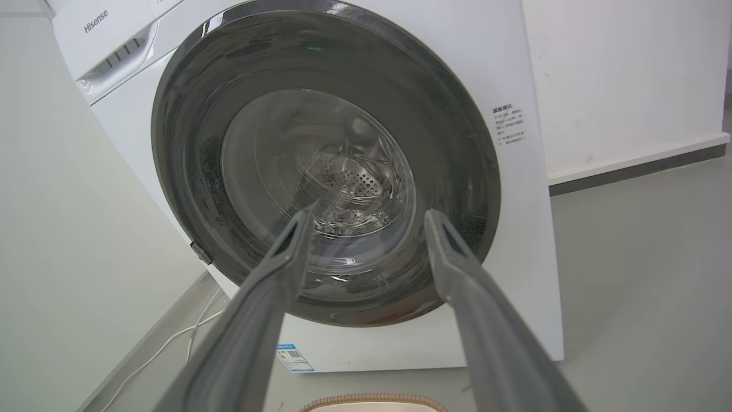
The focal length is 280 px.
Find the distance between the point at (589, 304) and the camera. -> 0.599 meters.
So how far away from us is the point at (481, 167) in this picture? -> 0.307 meters.
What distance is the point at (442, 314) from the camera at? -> 0.503 meters.
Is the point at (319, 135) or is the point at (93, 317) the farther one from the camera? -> The point at (93, 317).
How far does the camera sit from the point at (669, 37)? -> 0.652 meters.
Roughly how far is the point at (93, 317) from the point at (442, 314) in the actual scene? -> 1.258 meters.
